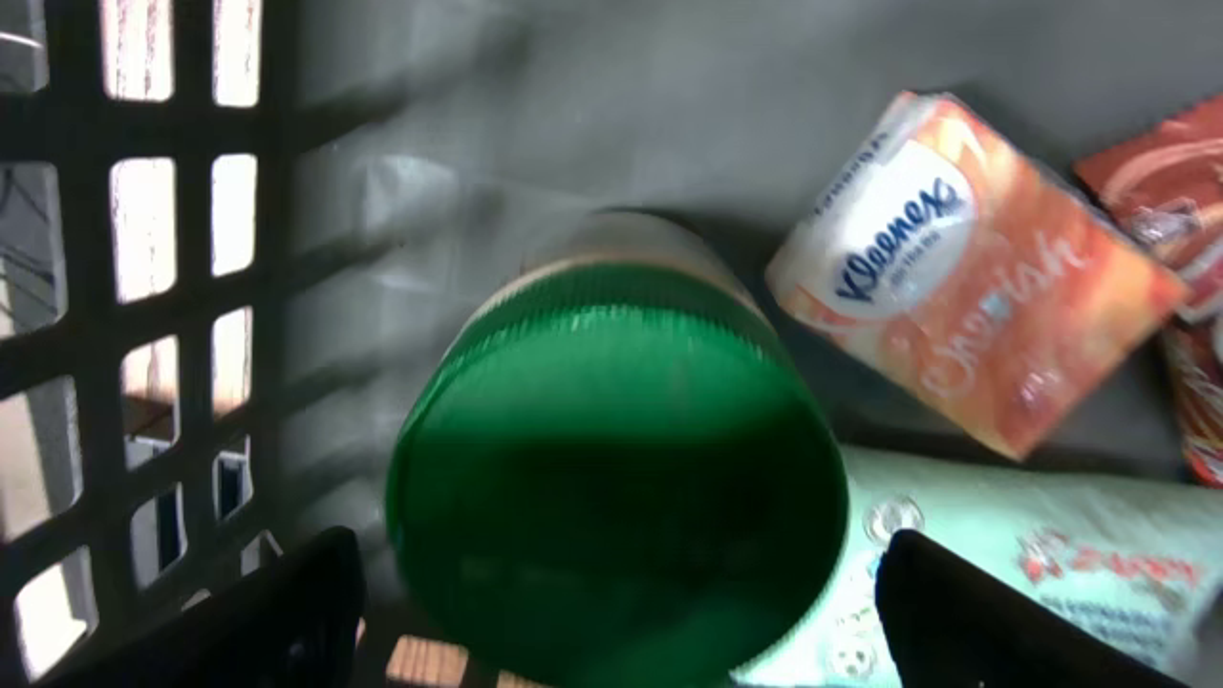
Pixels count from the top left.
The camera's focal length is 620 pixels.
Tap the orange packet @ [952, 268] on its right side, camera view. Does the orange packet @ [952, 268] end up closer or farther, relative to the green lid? closer
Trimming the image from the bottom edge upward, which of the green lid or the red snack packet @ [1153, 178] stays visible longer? the red snack packet
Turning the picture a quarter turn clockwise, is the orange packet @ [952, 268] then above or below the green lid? below
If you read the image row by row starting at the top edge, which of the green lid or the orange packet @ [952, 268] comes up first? the orange packet
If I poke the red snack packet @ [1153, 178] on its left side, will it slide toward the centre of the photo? no
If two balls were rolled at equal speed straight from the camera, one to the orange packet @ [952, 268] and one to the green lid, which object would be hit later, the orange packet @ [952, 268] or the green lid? the orange packet
